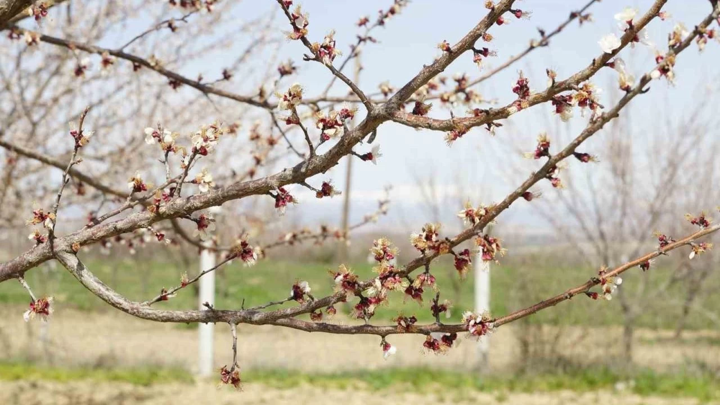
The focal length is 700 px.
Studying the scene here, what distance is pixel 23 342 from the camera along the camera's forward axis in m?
9.00

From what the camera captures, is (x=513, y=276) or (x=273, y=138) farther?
(x=513, y=276)

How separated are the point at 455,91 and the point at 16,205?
4.90m

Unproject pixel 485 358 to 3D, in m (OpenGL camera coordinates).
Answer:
(1.15, -1.42, -6.43)

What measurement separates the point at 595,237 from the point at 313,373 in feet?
11.0

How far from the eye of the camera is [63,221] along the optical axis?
15.3ft

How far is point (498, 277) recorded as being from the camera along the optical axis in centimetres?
1309

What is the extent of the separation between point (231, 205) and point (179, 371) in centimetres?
324

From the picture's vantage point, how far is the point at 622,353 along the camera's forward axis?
7.05 m

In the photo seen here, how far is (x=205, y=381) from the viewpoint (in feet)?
20.4

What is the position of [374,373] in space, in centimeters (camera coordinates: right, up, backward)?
(14, -157, -643)

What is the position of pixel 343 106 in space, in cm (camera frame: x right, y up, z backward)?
(-4, 22, -163)

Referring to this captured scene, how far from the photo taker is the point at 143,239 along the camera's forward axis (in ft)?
12.9

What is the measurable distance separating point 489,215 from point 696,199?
26.1 feet

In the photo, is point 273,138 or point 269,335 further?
point 269,335

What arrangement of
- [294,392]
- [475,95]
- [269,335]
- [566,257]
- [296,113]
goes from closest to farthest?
1. [296,113]
2. [475,95]
3. [294,392]
4. [566,257]
5. [269,335]

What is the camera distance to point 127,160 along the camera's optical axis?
613 cm

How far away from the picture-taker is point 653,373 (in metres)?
6.73

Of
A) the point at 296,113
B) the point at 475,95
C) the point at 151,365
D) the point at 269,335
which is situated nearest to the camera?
the point at 296,113

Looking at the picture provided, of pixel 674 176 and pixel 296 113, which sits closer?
pixel 296 113

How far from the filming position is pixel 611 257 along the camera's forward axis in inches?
293

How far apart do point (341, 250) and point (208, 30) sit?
11629 mm

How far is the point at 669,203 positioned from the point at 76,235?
7751mm
